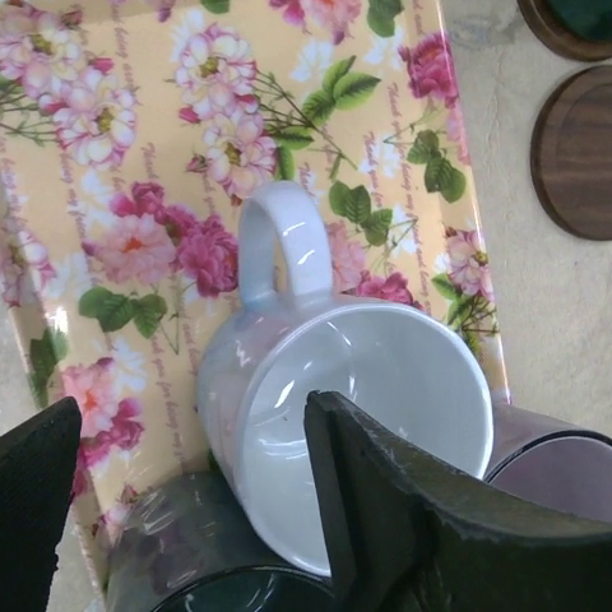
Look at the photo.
From the end effector fingertips to the ringed reddish-brown wooden coaster at 603,139 it is 267 mm.
